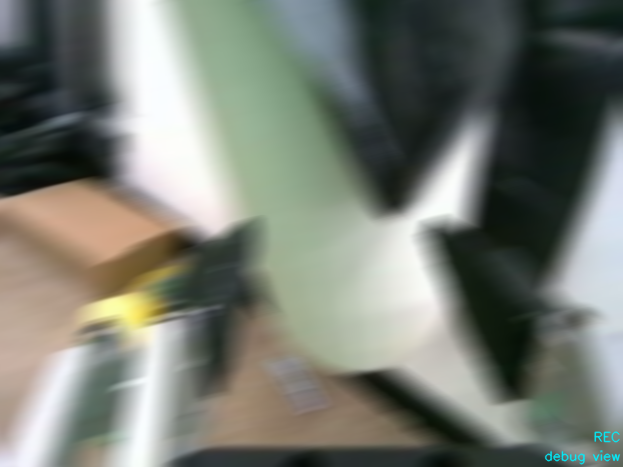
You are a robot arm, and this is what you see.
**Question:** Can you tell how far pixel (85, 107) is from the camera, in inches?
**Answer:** 32.5

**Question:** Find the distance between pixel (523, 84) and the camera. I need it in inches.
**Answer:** 13.1

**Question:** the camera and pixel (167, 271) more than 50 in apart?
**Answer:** no

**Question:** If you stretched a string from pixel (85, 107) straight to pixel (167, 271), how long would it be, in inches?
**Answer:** 18.6

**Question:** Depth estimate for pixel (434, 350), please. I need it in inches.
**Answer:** 18.8

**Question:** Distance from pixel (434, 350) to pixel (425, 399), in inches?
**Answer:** 2.5

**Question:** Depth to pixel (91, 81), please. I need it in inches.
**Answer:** 32.7

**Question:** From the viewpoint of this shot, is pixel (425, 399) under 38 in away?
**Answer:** yes

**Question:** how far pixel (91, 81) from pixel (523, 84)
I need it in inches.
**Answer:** 37.9

